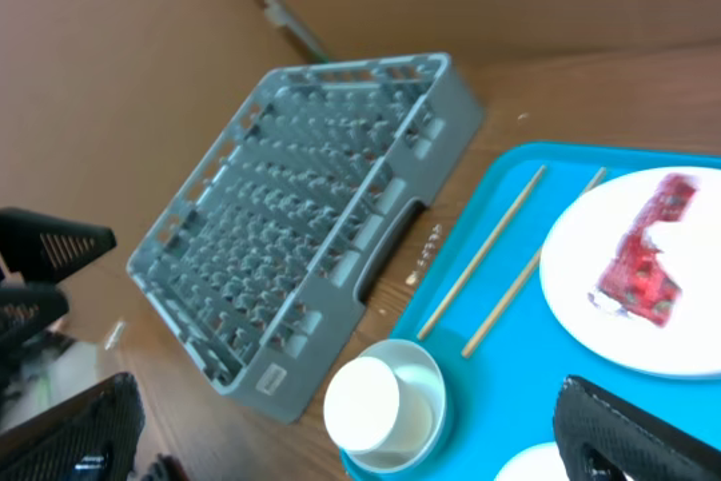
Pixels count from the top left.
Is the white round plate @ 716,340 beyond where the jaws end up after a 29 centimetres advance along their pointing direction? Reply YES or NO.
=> NO
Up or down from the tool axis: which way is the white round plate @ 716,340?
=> down
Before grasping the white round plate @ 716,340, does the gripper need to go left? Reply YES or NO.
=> NO
